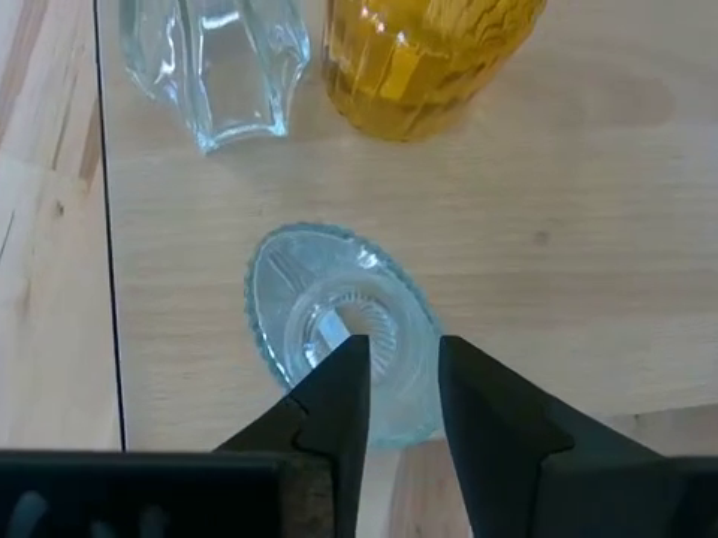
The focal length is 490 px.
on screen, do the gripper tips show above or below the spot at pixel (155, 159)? below
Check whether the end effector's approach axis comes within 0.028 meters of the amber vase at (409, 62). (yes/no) no
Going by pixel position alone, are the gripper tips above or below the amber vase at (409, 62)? below
